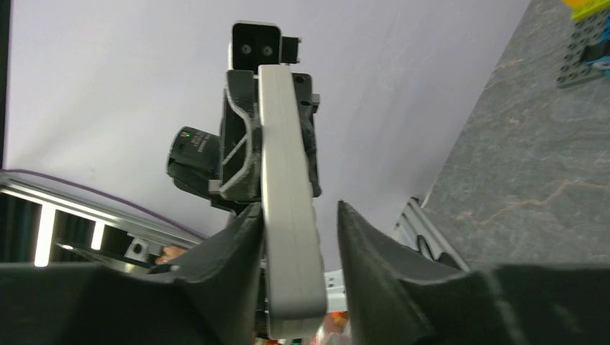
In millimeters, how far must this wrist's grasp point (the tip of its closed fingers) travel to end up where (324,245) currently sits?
652

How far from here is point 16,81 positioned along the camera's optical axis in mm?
653

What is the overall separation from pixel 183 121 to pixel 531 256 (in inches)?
26.05

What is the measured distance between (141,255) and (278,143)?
726 millimetres

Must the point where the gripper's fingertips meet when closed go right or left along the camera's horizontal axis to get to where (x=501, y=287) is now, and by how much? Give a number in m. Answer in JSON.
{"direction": "right", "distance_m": 0.022}

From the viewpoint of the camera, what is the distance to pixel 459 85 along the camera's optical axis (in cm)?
64.6

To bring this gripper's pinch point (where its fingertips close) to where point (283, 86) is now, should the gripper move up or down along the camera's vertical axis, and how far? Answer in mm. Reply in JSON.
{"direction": "up", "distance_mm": 66}

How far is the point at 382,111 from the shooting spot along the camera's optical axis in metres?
0.668

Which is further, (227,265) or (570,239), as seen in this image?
(570,239)

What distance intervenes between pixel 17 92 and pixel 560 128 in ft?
3.248

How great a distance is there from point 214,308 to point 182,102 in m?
0.672

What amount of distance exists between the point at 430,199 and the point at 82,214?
2.646 feet

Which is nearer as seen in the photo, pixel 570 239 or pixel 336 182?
pixel 570 239

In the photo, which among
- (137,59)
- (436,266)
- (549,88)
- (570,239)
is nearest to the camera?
(436,266)

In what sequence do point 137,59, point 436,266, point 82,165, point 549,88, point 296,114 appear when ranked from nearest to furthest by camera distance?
point 436,266
point 296,114
point 549,88
point 137,59
point 82,165

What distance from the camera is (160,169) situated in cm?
72.2

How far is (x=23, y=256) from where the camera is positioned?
7.482 feet

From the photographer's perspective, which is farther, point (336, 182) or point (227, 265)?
point (336, 182)

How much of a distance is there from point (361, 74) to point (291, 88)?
513 millimetres

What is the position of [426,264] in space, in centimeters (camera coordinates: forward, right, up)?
(7.6, 3.0, -2.3)

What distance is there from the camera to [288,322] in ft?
0.332

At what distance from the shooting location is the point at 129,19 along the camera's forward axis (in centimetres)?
61.1

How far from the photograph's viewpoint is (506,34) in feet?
2.008

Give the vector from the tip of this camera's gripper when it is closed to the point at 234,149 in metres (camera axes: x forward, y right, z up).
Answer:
(0.056, -0.044, 0.033)

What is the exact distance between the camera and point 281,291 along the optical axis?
4.05 inches

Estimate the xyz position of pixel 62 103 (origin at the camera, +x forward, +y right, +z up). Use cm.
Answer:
(67.0, -52.3, 15.0)

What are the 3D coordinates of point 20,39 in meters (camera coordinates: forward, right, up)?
(0.623, -0.570, 0.270)
